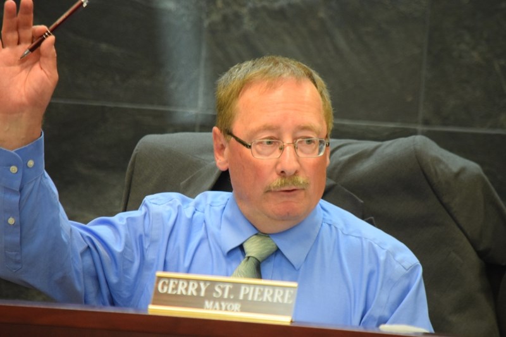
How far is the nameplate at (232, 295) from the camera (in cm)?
296.6
